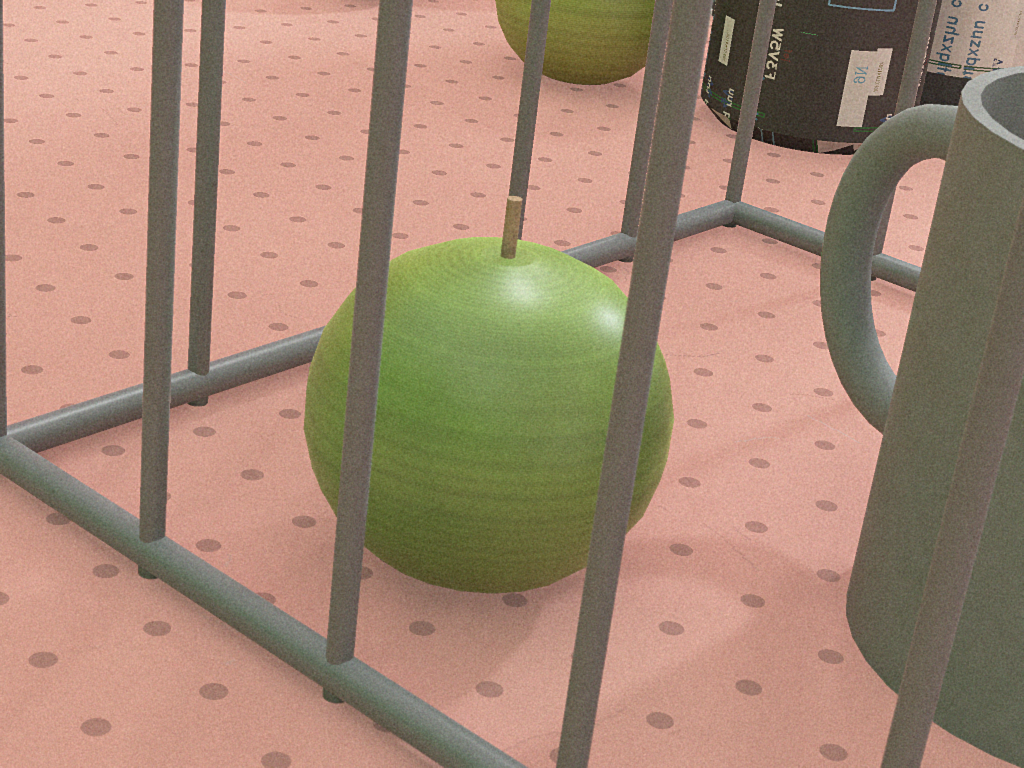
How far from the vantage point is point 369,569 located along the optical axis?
1.017ft

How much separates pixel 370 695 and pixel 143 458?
0.058 meters

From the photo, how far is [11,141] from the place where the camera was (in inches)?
19.37

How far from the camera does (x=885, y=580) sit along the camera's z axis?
295 mm

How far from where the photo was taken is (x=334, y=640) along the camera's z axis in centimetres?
26.9

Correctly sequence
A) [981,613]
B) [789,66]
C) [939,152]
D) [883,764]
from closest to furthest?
[883,764], [981,613], [939,152], [789,66]

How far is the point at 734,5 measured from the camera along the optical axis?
565mm

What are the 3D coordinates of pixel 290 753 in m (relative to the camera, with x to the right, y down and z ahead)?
(-0.033, 0.055, 0.261)

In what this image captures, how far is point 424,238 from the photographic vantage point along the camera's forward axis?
46.0 cm

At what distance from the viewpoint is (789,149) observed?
1.873ft

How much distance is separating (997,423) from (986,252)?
0.085m

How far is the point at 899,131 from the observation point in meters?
0.323

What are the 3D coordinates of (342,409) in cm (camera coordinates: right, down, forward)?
(-2.7, 0.4, 28.4)

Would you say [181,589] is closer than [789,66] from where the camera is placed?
Yes

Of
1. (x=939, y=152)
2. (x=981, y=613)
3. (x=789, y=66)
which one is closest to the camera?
(x=981, y=613)

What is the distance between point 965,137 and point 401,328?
0.093 meters

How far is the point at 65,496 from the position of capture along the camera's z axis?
308mm

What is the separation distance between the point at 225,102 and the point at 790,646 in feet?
1.016

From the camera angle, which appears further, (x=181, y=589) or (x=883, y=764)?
(x=181, y=589)

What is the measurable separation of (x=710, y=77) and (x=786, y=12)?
41 millimetres

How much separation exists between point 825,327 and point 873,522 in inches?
2.25

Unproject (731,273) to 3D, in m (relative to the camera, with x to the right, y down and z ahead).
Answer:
(0.058, -0.029, 0.463)

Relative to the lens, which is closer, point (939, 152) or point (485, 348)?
point (485, 348)
